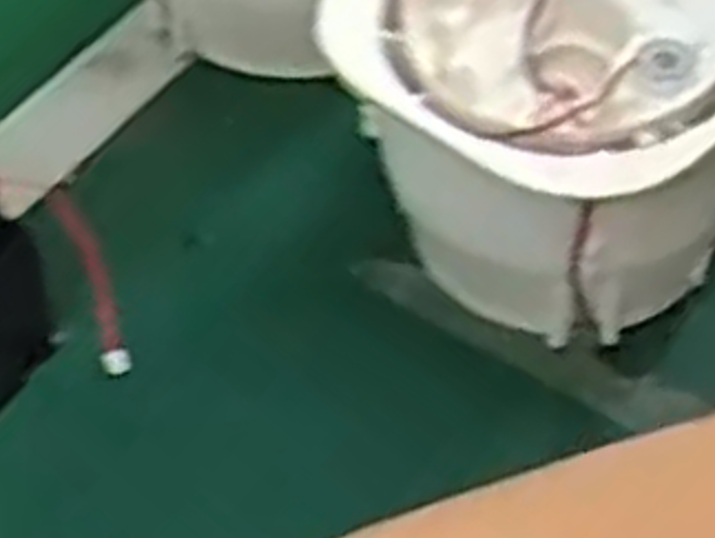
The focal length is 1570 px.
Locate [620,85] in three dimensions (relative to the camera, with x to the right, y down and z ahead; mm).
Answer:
(81, -57, 480)

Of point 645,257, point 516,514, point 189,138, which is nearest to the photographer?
point 516,514

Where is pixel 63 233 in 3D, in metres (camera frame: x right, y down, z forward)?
(-0.097, -0.012, 0.524)

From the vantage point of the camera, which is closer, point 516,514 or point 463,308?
point 516,514

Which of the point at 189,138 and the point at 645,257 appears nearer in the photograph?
the point at 645,257

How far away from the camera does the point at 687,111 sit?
1.539 feet

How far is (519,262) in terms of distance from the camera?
1.642 ft

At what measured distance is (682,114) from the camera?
0.47 meters

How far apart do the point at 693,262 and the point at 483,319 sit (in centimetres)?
7.4

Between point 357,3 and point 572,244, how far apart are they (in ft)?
0.34

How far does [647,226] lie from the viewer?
48.6cm

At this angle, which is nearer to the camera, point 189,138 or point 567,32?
point 567,32

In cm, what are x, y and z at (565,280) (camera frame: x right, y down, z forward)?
(6.7, 0.4, 50.1)

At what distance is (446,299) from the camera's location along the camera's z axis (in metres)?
0.55

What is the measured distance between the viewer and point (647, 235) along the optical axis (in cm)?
49.3

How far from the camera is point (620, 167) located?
44.4cm

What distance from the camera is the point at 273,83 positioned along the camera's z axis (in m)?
0.62

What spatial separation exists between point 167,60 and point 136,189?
67 millimetres

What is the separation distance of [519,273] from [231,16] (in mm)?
169

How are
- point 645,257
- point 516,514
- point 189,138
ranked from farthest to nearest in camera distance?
point 189,138
point 645,257
point 516,514

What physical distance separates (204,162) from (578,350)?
0.546ft

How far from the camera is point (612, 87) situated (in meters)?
0.48

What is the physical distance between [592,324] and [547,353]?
18mm
